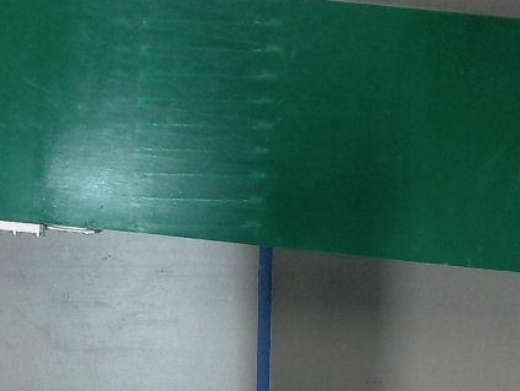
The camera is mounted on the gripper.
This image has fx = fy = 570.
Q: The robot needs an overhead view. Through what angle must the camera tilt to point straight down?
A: 6°.
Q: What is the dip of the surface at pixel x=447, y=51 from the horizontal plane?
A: 1°.
